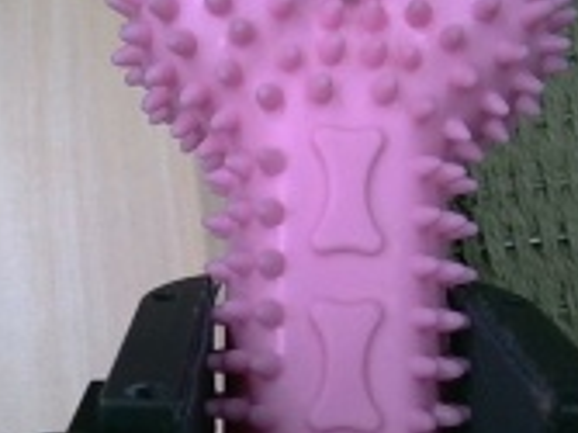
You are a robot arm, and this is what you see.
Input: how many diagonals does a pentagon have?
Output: five
Input: From the viewpoint of this shot, is the pink spiky bone-shaped toy located at x=347, y=296 under 6 centimetres away? Answer yes or no.
Output: No
Input: In three-dimensional space, how far apart are point x=475, y=25 and the pink spiky bone-shaped toy located at x=347, y=296? A rough figure will do. Say it as you would aloud.
Output: Three centimetres
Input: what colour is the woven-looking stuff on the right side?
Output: it's a dark, dull green.
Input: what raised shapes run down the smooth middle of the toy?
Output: little bone outlines
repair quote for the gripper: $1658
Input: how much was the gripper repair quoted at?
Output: the repair was quoted at $1658.
Input: Distance from point x=74, y=60 to point x=105, y=368? A rough figure will do. Say it as you would aloud.
Output: Thirteen centimetres
Input: Let me check the distance from point x=154, y=233 to point x=496, y=60. A rough figure will do. Say it as you would aloud.
Output: Twenty-three centimetres
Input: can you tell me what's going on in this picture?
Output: a pink rubbery toy covered in spikes sits between two black gripper fingers. behind it there's a pale wood-like surface on the left and something green and woven on the right.
